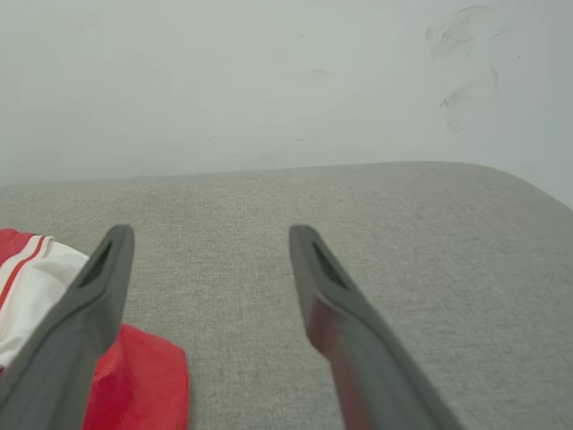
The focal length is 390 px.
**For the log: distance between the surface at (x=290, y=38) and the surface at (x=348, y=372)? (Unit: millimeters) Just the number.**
546

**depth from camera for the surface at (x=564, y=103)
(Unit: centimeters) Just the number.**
66.9

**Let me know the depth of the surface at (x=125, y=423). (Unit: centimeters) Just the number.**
15.6

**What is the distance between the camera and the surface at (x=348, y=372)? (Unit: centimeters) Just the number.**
7.3

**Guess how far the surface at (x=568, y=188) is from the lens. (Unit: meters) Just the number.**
0.752

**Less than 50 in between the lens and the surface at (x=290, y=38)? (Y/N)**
Y

